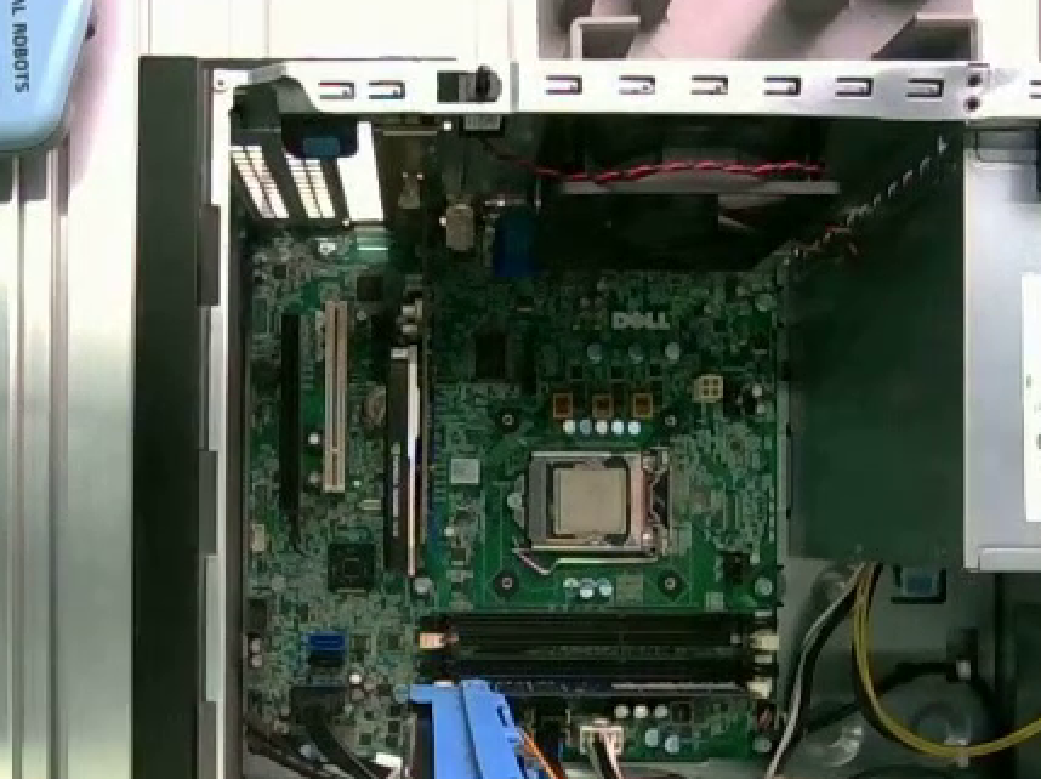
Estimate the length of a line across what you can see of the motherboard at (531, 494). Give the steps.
Actual size ≈ 24.3 cm
Edges: (249, 490), (778, 499)
Apparent size = √((778 - 249)² + (499 - 490)²) = 529 px
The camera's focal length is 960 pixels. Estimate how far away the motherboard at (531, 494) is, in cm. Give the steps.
Distance = focal length × actual size / apparent size = 960 × 24.3 / 529 = 44.1 cm
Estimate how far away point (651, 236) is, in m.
0.35
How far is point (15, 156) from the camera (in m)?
0.44
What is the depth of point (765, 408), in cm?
44.1
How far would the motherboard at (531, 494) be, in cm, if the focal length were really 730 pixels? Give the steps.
Distance = focal length × actual size / apparent size = 730 × 24.3 / 529 = 33.5 cm
